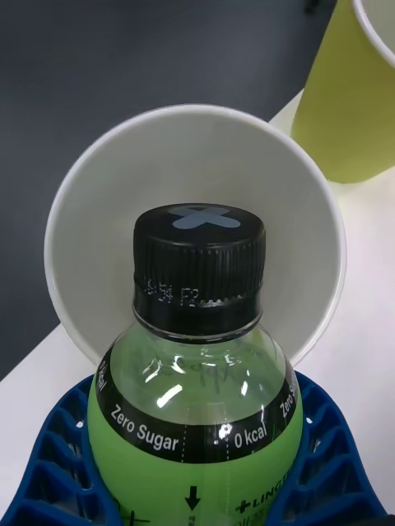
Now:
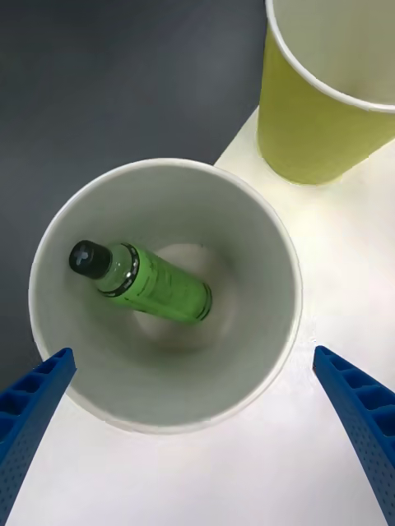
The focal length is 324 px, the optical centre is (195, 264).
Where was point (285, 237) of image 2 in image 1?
[332, 210]
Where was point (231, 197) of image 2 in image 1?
[277, 163]
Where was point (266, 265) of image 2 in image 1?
[297, 243]
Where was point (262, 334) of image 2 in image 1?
[282, 313]
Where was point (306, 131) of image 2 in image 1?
[355, 116]
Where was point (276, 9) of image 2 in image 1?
out of view
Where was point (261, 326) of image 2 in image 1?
[280, 307]
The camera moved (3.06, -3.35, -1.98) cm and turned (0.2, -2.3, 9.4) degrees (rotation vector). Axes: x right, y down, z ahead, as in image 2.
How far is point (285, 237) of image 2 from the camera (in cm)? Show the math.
In image 1: (332, 210)
Lens distortion: small
Corrected for the turn = (332, 210) rotated by (-0.2, 2.3, -9.4) degrees = (337, 187)
Parallax in x = 337 - 285 = 52 px
Pixels from centre = 337 - 195 = 142 px
Depth = (focal length * move right - pixels from centre * move ahead) / parallax = (324 * 3.06 - 142 * (-1.98)) / 52 = (991.44 - (-281.16)) / 52 = 1272.6 / 52 = 24.5 cm
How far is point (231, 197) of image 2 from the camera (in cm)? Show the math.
In image 1: (277, 163)
Lens distortion: small
Corrected for the turn = (277, 163) rotated by (-0.2, 2.3, -9.4) degrees = (273, 150)
Parallax in y = 150 - 197 = -47 px
Pixels from centre = 150 - 264 = -114 px
Depth = (focal length * move down - pixels from centre * move ahead) / parallax = (324 * (-3.35) - (-114) * (-1.98)) / (-47) = (-1085.4 - 225.72) / (-47) = -1311.12 / (-47) = 27.9 cm
